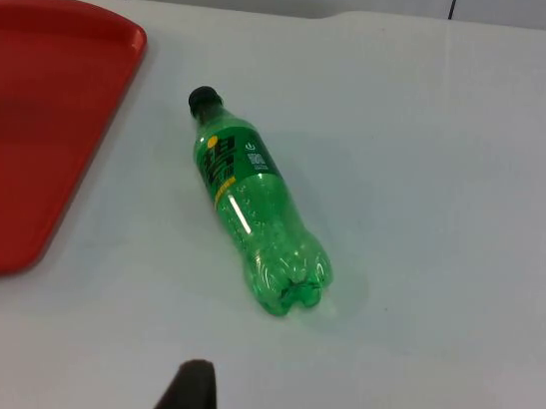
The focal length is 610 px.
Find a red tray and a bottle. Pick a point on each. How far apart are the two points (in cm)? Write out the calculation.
Red tray: at (51, 63), depth: about 66.4 cm
Bottle: at (286, 263), depth: about 43.8 cm
Offset in the image plane: about 31.6 cm
Depth offset = 66.4 - 43.8 = 22.6 cm
Straight-line distance = sqrt(offset in the image plane^2 + depth offset^2) = sqrt(31.6^2 + 22.6^2) = 38.8 cm
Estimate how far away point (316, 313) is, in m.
0.457
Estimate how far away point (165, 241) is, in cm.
50.3
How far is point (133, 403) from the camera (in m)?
0.412
